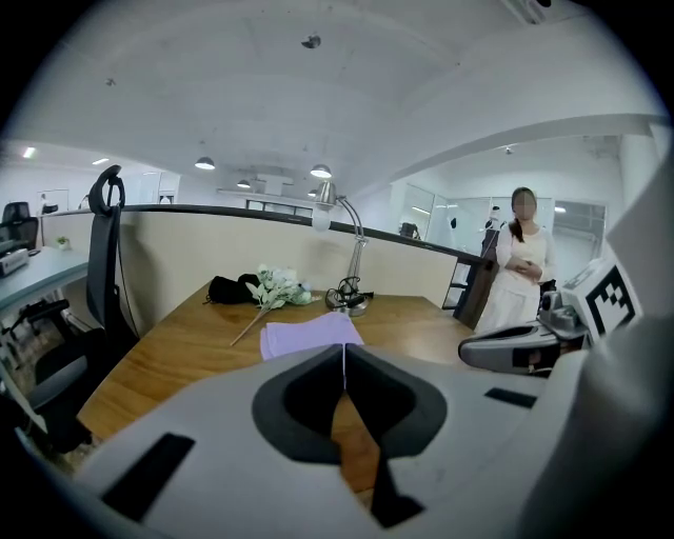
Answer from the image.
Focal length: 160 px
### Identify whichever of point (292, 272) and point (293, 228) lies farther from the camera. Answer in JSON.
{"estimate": "point (293, 228)"}

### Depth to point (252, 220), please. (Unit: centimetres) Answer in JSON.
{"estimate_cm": 53.1}

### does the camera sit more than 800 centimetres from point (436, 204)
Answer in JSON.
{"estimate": false}

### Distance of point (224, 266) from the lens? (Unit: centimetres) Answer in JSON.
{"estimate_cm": 54.2}

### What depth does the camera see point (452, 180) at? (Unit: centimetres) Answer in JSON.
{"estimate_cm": 323.0}

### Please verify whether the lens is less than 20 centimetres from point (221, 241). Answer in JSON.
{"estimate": false}

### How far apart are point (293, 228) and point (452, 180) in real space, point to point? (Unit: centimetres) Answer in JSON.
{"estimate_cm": 450.2}

